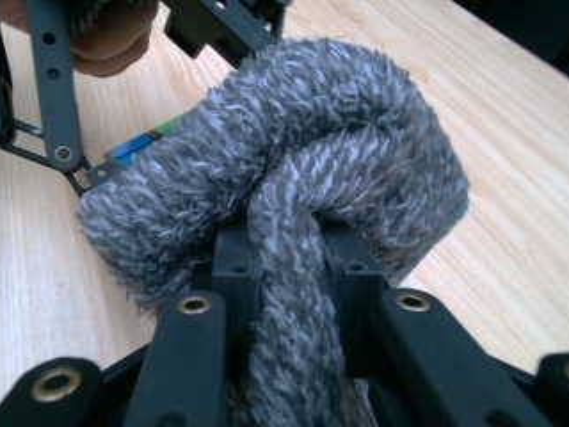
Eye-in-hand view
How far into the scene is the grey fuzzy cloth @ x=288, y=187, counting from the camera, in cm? About 9 centimeters
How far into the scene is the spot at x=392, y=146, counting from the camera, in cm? About 9 centimeters
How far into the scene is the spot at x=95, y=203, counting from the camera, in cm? About 8 centimeters
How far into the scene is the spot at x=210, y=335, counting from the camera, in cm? About 6 centimeters
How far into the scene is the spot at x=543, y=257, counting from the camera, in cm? About 27 centimeters
